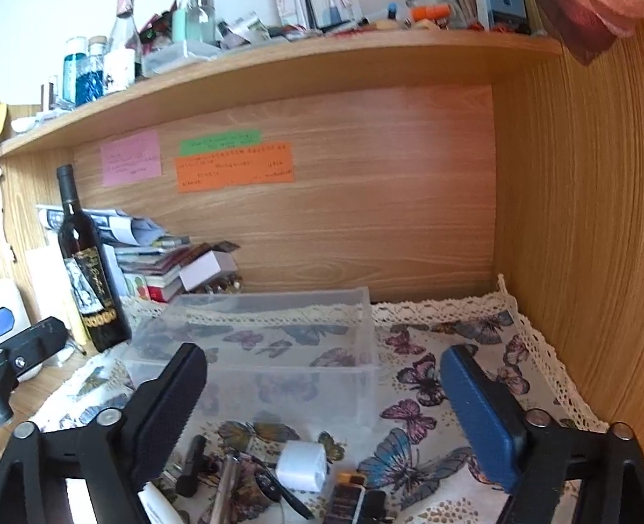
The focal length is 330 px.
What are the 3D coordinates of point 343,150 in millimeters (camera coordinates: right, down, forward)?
(32, -163, 469)

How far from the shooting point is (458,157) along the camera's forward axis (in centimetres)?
44.5

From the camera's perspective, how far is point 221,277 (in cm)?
51.0

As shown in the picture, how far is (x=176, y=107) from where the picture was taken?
1.250 feet

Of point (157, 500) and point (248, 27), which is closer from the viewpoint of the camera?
point (157, 500)

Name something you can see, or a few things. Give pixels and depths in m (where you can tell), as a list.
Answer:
- butterfly cloth (438,402)
- metal tube (221,504): 0.190 m
- white cube adapter (301,466): 0.204 m
- black-and-gold case (342,515): 0.182 m

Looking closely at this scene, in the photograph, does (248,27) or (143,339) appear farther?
(143,339)

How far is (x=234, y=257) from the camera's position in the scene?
0.55m

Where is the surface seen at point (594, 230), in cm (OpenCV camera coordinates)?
(23.3, -2.7, 21.3)

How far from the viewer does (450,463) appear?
0.21 meters

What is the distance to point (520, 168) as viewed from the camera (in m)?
0.35

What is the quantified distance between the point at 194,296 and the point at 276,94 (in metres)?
0.29

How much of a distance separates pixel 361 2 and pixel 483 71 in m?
0.23

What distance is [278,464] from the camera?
20.7 centimetres

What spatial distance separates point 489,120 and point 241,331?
0.48 metres

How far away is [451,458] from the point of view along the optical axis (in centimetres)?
21.1

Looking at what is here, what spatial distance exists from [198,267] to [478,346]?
0.41m
